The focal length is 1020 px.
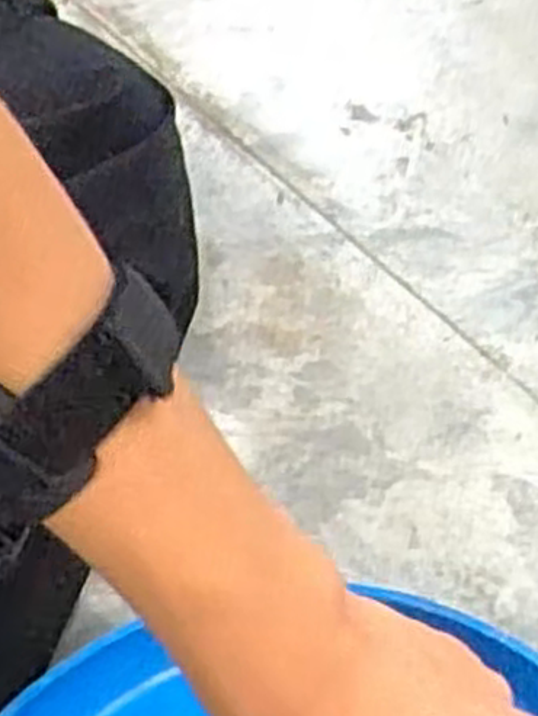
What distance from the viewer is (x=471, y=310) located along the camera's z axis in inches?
17.12

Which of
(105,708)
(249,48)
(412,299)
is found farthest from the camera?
(249,48)

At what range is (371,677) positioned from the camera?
28.7cm

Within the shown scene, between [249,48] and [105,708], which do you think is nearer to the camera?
[105,708]

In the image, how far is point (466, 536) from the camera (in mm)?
407

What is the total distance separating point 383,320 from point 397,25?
15.1cm

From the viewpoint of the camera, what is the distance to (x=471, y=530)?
0.408 metres

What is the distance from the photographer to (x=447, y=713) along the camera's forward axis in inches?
11.60

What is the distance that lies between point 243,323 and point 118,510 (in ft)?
0.689

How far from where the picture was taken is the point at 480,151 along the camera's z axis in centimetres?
45.9

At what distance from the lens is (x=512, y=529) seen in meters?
0.406

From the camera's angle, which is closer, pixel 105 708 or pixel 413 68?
pixel 105 708

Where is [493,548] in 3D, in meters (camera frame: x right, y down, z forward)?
(0.090, 0.076, 0.404)

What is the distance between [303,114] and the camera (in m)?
0.473

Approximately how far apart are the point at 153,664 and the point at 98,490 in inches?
6.48

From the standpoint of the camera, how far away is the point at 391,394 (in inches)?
16.86

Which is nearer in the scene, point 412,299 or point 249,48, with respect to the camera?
point 412,299

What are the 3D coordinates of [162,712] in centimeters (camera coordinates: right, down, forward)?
(-3.8, 12.9, 38.4)

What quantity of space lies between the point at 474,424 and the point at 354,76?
0.577ft

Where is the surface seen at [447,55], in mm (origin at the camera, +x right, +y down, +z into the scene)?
(85, -144, 476)

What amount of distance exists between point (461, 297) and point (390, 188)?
0.061 m

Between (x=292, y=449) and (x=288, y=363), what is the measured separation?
0.037m

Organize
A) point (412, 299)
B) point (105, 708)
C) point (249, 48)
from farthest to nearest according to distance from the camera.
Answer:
point (249, 48), point (412, 299), point (105, 708)
